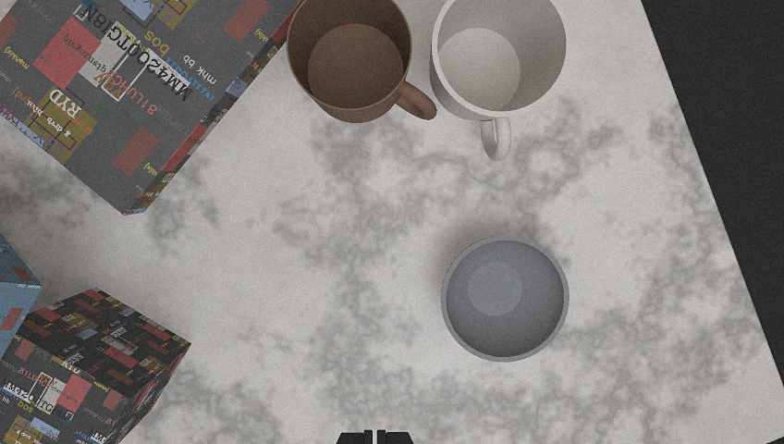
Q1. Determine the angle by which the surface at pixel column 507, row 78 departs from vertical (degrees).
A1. Roughly 90 degrees.

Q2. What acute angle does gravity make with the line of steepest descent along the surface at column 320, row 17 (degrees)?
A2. Roughly 0 degrees.

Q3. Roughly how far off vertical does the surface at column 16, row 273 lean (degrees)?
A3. Roughly 0 degrees.

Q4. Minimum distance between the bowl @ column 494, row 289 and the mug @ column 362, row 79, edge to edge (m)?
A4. Roughly 0.098 m.

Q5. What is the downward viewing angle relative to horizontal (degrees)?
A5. Roughly 85 degrees.

